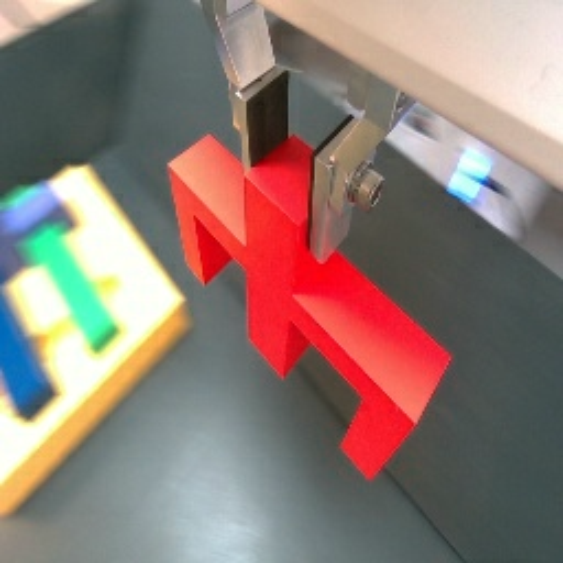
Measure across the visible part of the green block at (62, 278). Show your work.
Actual size ≈ 14.2 cm
Opposite edges: (37, 229), (99, 348)
Size in the image = √((99 − 37)² + (348 − 229)²) = 134 px
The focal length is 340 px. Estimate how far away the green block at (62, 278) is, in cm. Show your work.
Depth = focal length × actual size ÷ size in the image = 340 × 14.2 ÷ 134 = 36.0 cm
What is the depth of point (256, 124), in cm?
13.8
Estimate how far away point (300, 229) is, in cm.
13.5
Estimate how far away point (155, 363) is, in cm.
41.3
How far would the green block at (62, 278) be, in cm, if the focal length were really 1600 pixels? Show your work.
Depth = focal length × actual size ÷ size in the image = 1600 × 14.2 ÷ 134 = 169.6 cm
